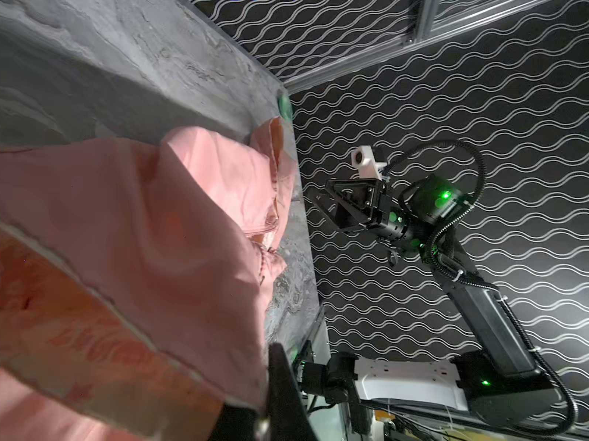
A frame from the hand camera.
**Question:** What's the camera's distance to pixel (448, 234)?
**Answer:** I'd say 43.2 centimeters.

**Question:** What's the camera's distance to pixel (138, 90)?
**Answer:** I'd say 27.8 centimeters.

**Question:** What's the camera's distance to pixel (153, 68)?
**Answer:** I'd say 30.3 centimeters.

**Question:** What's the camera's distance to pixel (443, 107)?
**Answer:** I'd say 74.4 centimeters.

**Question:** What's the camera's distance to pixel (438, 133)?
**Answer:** I'd say 75.6 centimeters.

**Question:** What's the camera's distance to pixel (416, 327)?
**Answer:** I'd say 83.9 centimeters.

